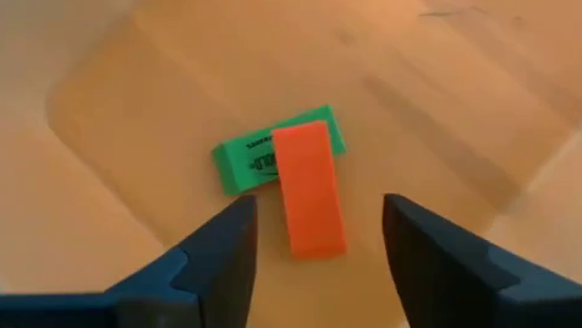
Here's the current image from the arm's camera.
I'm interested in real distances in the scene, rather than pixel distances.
Input: distance from point 283,273 to point 534,209? Use a full sentence.
Output: Taking depth into account, point 283,273 and point 534,209 are 10.1 centimetres apart.
Input: Report the depth difference of point 287,63 with respect to point 424,322. Use a full sentence.
Output: The camera's distance to point 287,63 is greater than its distance to point 424,322 by 7.8 centimetres.
Input: Say the depth of point 534,209. Tell me briefly.
Output: In camera coordinates, point 534,209 has a depth of 15.4 centimetres.
Input: How much distance lies between point 543,230 and point 578,173, point to point? Tell me briefly.
Output: The estimated distance from point 578,173 to point 543,230 is 2.7 centimetres.
